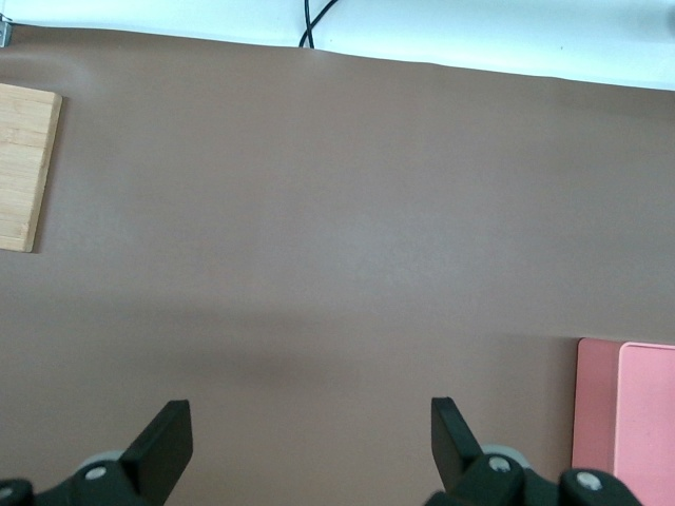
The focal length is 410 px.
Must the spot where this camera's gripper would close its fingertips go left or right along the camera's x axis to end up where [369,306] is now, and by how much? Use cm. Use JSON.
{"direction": "right", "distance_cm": 5.4}

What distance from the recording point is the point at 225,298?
0.598 m

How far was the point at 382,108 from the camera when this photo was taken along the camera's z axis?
0.621m

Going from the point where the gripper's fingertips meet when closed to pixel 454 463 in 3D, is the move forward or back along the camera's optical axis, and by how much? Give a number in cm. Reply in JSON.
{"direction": "back", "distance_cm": 4.5}

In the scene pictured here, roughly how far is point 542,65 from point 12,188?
2.668 ft

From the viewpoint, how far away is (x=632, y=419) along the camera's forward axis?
58.8 cm

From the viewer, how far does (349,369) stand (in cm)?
59.5

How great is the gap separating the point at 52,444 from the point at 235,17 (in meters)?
0.686

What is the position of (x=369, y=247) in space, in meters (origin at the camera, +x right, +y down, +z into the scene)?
(0.044, -0.011, 0.607)

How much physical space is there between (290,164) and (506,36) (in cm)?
38.9

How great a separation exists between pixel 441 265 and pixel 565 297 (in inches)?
7.63

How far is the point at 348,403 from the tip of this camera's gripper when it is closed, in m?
0.455

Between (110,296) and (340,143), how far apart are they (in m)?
0.408

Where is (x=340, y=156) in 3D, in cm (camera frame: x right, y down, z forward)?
(0.0, -14.8, 61.5)

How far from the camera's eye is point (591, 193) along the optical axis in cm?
61.8

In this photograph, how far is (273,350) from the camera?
1.950 feet

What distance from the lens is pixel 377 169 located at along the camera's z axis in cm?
61.5

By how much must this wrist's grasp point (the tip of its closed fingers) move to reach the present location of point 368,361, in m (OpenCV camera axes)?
(0.052, 0.096, 0.432)

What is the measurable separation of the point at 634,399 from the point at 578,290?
0.175 metres

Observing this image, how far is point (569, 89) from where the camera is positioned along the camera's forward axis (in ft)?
2.057

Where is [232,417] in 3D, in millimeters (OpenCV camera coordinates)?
(-155, 236, 586)

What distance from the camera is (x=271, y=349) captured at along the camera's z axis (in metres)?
0.594
